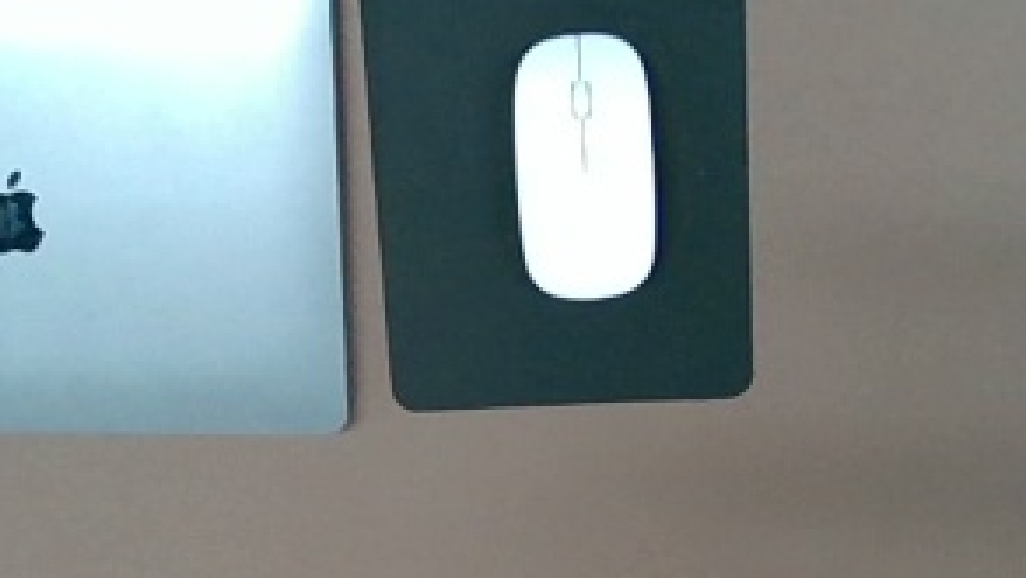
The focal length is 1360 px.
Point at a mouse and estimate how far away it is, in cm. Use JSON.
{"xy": [583, 82], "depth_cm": 56.9}
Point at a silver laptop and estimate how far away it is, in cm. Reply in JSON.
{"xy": [5, 194], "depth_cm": 61.1}
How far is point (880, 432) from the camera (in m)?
0.616
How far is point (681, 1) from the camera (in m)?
0.575
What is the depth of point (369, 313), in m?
0.618
